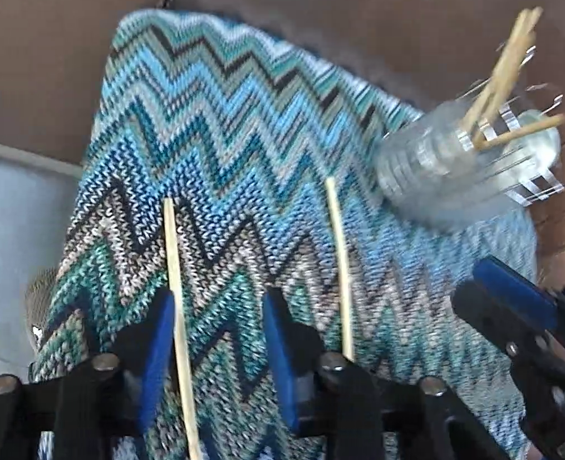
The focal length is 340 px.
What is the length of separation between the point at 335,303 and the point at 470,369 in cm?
19.6

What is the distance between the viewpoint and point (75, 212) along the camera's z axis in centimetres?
15.5

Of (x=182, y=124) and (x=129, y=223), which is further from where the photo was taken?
(x=182, y=124)

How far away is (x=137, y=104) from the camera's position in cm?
18.6

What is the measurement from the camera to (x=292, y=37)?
0.966 feet

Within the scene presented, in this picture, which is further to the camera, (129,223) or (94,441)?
(129,223)

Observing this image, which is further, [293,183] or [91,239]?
[293,183]

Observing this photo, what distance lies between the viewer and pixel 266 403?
0.182 metres

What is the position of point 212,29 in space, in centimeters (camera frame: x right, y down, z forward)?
(-5.3, -16.9, 25.0)

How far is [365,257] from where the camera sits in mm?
253

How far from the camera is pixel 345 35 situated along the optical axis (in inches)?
11.37

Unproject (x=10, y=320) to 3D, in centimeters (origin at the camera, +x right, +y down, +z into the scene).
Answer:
(-46.4, 17.3, 44.5)

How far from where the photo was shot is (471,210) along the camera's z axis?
0.900ft

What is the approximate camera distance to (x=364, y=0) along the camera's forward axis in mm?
248

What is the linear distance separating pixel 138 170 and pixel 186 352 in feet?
0.329

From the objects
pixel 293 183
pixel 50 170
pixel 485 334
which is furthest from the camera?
pixel 50 170

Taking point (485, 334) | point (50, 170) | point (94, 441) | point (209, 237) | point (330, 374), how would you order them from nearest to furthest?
point (94, 441)
point (330, 374)
point (485, 334)
point (209, 237)
point (50, 170)

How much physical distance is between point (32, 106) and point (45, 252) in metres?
0.279

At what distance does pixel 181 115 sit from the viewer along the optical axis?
20.0cm

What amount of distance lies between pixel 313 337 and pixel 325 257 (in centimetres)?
14.0

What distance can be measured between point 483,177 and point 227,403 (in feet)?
0.745

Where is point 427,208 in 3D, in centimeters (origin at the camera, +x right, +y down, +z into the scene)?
(12.6, -1.6, 27.6)

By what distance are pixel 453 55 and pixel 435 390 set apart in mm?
340
